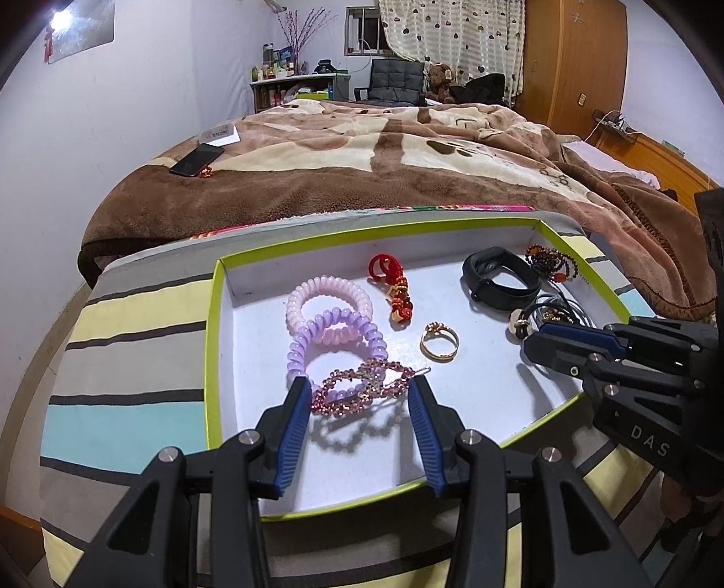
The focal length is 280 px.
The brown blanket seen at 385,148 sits 25.3 in from the camera.
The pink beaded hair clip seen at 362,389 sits 4.7 in from the camera.
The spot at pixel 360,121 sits 32.9 in from the camera.
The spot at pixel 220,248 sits 8.8 in from the camera.
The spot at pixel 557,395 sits 5.2 in from the camera.
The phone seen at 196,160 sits 21.7 in from the camera.
